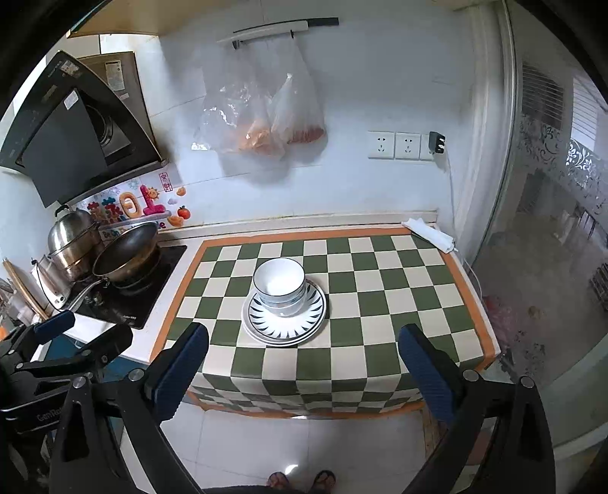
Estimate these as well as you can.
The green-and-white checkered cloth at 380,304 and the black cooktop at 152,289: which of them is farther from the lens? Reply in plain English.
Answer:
My answer is the black cooktop.
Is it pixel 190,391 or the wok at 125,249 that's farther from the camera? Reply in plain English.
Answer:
The farther one is the wok at 125,249.
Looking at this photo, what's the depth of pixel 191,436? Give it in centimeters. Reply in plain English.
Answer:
Estimated at 92.2 centimeters.
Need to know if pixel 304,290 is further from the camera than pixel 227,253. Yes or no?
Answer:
no
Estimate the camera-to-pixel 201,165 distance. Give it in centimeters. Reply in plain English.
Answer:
73.4 centimeters.
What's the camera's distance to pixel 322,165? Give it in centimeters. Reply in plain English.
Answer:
Maybe 72.0 centimeters.
